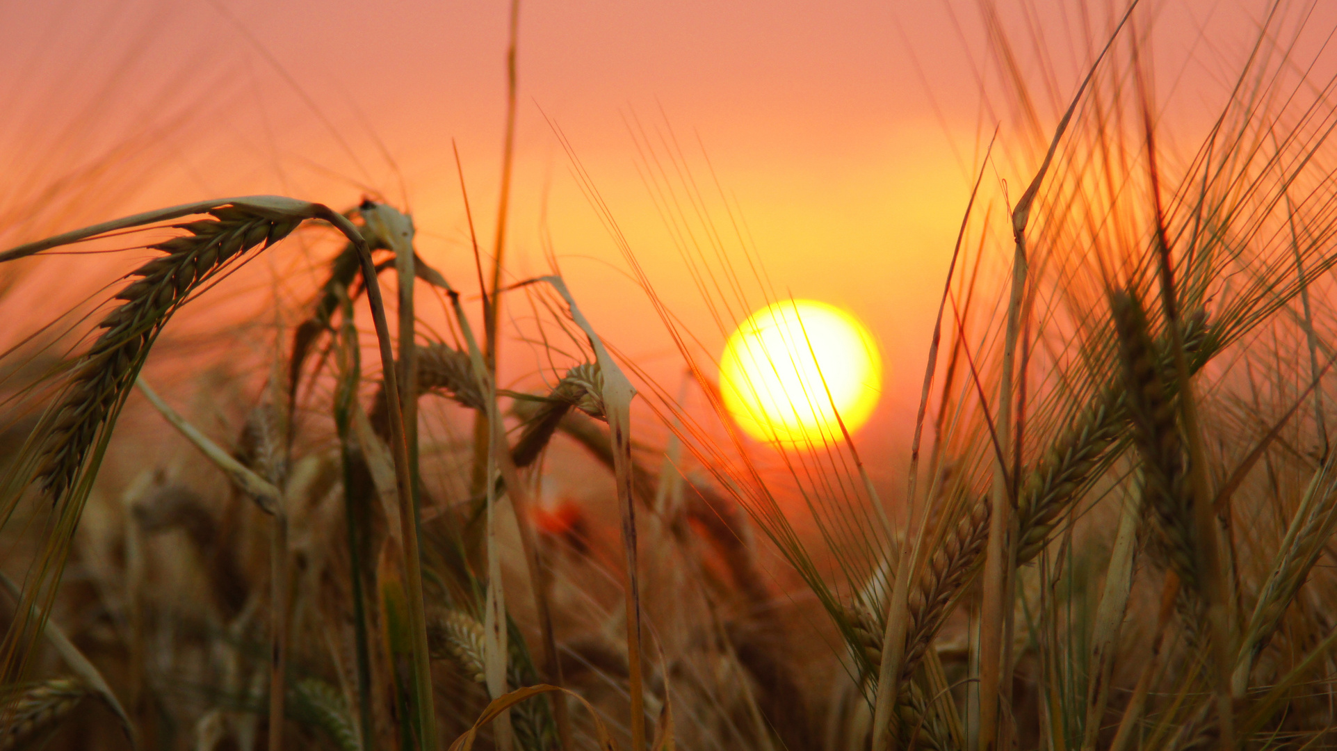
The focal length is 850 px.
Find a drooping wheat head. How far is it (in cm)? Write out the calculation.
Location: (140, 332)
Edges: (36, 476), (240, 208)
Size in the image = √((240 − 36)² + (476 − 208)²) = 337 px
Physical size ≈ 8.9 cm
Distance from the camera = focal length × physical size / size in the image = 850 × 8.9 / 337 = 22.4 cm
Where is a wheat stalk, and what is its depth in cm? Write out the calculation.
Location: (1157, 443)
Edges: (1125, 293), (1189, 590)
Size in the image = √((1189 − 1125)² + (590 − 293)²) = 304 px
Physical size ≈ 7.3 cm
Distance from the camera = focal length × physical size / size in the image = 850 × 7.3 / 304 = 20.4 cm
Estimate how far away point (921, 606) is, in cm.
26.2
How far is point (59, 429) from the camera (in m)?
0.226
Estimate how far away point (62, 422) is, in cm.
22.5
